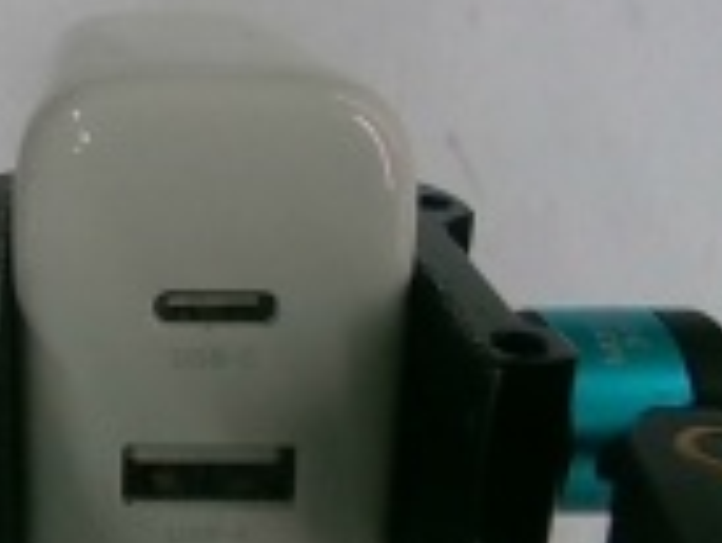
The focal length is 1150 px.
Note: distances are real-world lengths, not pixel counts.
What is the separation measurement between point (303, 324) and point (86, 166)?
21 mm

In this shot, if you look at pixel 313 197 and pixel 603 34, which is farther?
pixel 603 34

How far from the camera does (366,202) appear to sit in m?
0.089

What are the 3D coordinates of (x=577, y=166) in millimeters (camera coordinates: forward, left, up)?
(267, -44, 23)

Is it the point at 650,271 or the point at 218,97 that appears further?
the point at 650,271

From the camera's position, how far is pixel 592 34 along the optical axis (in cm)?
26.6

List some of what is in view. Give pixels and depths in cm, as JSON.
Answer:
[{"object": "white USB charger", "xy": [208, 413], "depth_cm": 9.1}]

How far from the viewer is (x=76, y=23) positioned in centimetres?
22.9

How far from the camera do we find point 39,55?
227mm

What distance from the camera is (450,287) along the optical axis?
92mm

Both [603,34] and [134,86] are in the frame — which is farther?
[603,34]

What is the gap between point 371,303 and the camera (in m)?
0.092

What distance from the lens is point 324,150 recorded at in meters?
0.087

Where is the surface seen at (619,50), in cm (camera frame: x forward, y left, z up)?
(26.8, -5.4, 4.9)

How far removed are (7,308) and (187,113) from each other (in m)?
0.021

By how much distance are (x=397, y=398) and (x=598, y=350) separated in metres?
0.015

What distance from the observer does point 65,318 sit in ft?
0.284

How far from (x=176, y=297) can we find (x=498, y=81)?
182 mm
